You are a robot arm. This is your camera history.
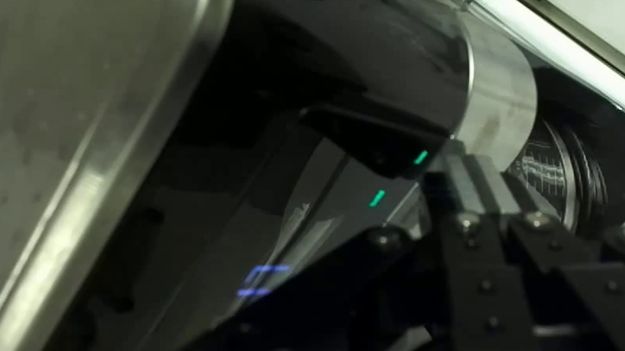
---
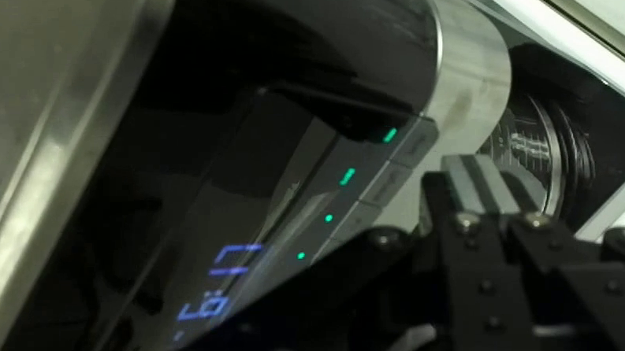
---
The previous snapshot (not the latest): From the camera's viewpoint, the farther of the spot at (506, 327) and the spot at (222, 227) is the spot at (222, 227).
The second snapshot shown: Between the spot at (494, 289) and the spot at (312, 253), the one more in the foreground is the spot at (494, 289).
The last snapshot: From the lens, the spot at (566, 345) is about 93mm away.
